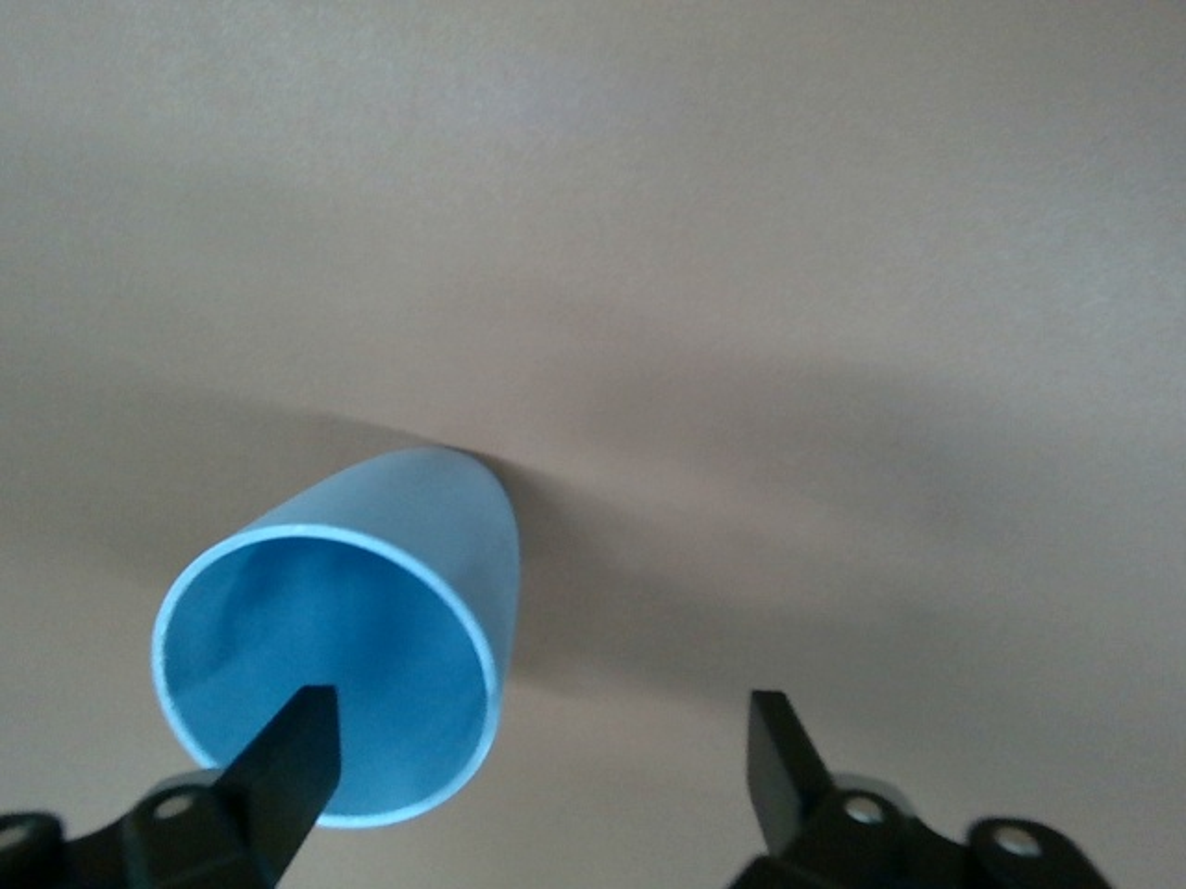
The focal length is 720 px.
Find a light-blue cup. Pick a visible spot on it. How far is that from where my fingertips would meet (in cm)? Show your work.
Where the fingertips would meet: at (550, 708), depth ~ 16.4 cm
Light-blue cup: at (373, 588), depth ~ 24.7 cm
Forward = object depth - fingertip depth = 24.7 - 16.4 = 8.3 cm
Right of the fingertips ~ -6.6 cm
Down from the fingertips ~ -1.1 cm
Total distance = sqrt(forward**2 + right**2 + down**2) = sqrt(8.3**2 + (-6.6)**2 + (-1.1)**2) = 10.7 cm
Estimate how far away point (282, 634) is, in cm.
20.3
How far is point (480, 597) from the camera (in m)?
0.165
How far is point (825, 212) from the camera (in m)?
0.227
